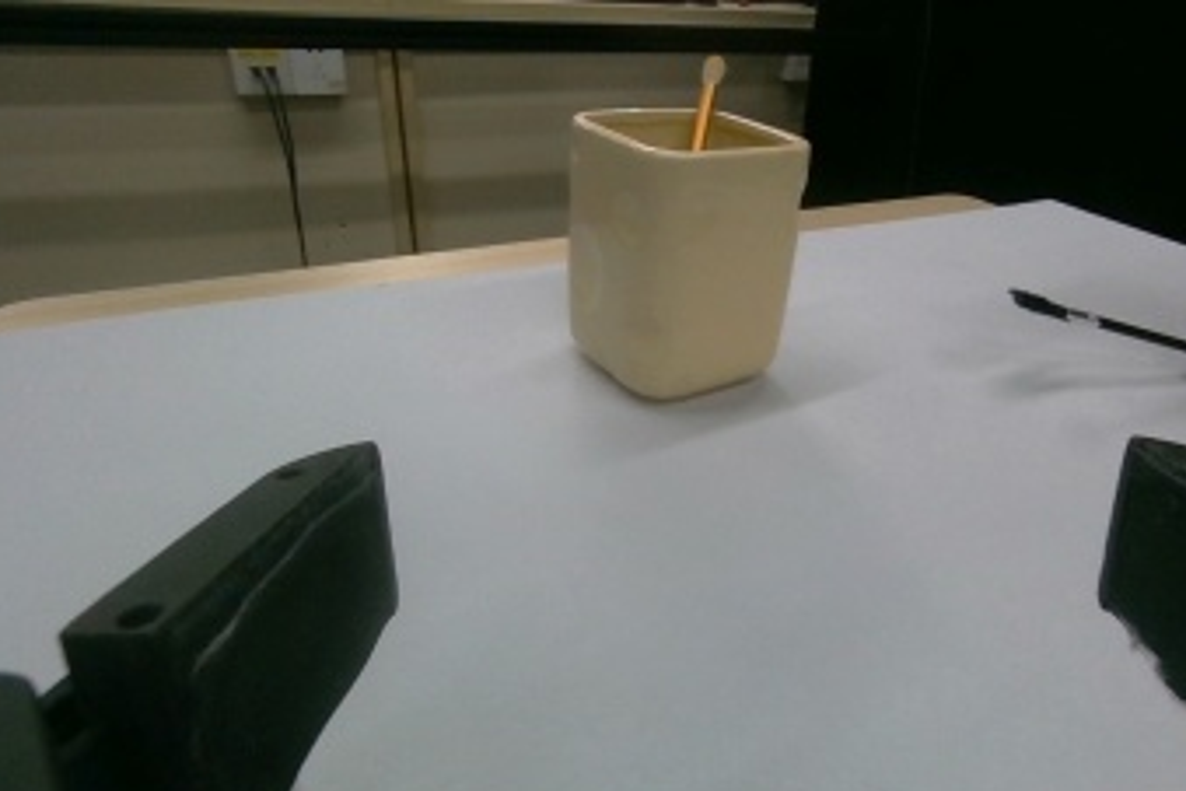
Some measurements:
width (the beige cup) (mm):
96
